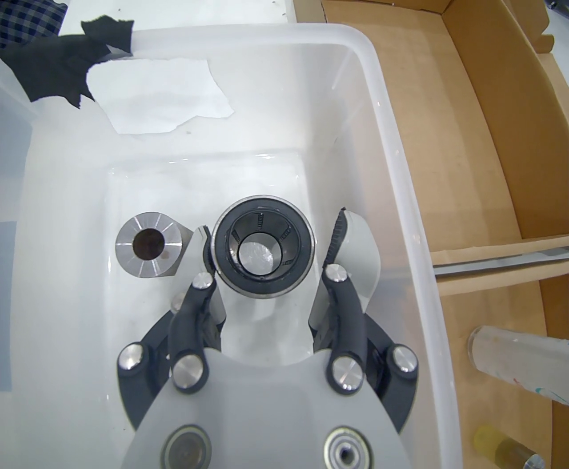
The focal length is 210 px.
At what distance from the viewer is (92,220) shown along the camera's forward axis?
0.523 feet

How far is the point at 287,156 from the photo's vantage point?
0.619ft

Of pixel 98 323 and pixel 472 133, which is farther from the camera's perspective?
pixel 472 133

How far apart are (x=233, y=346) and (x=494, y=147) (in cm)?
32.4

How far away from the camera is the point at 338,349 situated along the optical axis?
0.062m

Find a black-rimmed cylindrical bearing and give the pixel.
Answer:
(262, 250)

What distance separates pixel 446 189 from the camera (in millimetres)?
193

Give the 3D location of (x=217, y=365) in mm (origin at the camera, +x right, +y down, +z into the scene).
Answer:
(-17, 40, 59)

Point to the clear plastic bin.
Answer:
[391,177]

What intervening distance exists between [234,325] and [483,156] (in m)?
0.293

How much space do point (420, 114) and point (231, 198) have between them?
210 millimetres

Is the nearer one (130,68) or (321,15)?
(130,68)

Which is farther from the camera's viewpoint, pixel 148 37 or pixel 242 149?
pixel 242 149

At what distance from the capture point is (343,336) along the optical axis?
0.215 ft

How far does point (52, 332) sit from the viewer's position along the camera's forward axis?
4.58 inches

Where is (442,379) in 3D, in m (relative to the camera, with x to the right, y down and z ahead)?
(0.061, 0.057, 0.072)

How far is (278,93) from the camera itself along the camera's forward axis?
12.9 centimetres

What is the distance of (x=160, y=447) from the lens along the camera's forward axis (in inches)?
1.68

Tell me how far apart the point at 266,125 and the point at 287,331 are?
158mm
